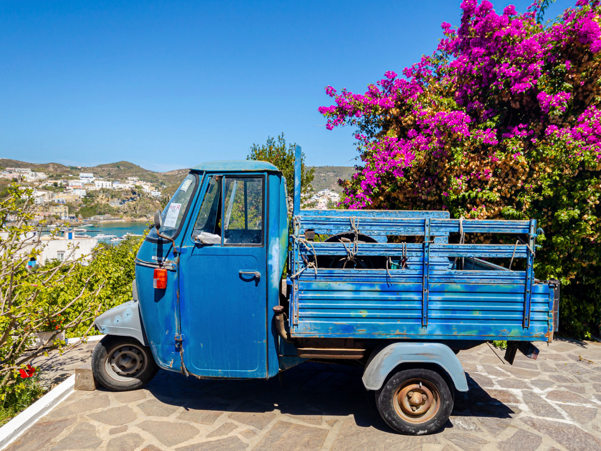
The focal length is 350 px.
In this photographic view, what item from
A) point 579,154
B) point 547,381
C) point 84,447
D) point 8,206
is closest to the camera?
point 84,447

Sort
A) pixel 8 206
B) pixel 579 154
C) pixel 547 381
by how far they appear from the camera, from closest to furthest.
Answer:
1. pixel 8 206
2. pixel 547 381
3. pixel 579 154

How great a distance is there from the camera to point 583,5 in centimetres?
600

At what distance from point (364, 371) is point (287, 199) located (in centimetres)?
195

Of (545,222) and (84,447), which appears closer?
(84,447)

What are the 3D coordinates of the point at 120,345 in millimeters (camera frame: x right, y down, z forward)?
(-2029, 1350, 4012)

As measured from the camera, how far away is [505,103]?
6746 millimetres

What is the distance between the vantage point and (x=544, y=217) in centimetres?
596

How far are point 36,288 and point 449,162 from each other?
6363 mm

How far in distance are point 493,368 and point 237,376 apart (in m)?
3.63

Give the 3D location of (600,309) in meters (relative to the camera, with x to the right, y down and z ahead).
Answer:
(4.96, 1.39, 5.87)

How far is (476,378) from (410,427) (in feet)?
5.90

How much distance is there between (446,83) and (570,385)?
5783 mm

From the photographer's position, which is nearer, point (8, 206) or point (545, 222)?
point (8, 206)

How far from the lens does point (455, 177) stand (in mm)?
6262

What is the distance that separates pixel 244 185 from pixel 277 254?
0.76 m

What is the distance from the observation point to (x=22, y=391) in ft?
12.6

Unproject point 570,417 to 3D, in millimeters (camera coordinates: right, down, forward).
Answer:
(2766, 1961, 3633)

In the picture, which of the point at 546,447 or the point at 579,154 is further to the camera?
the point at 579,154

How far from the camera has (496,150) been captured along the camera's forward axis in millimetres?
6238

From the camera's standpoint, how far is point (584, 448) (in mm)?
3098

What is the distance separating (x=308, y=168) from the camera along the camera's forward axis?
719 inches

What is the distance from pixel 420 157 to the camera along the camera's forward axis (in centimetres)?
672
